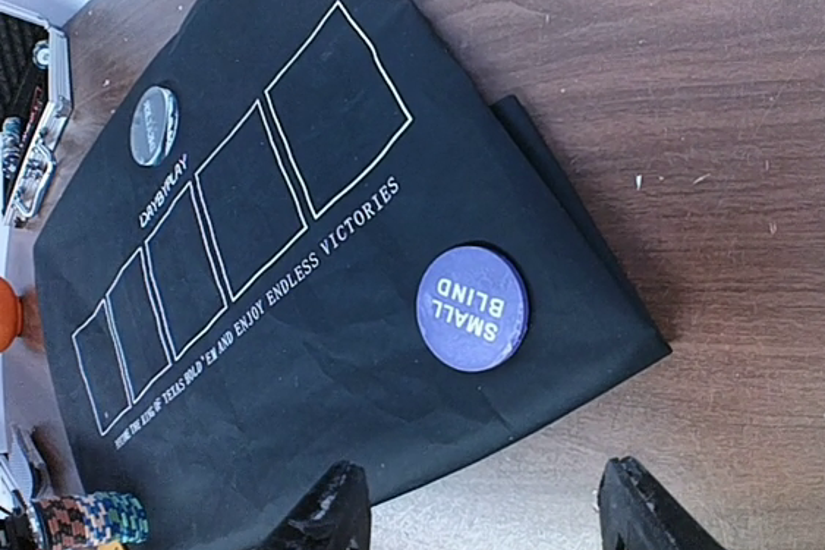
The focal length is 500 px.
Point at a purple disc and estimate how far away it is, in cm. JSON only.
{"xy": [471, 295], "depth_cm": 18.2}
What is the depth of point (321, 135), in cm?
23.9
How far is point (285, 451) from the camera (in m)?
0.220
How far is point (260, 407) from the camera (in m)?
0.232
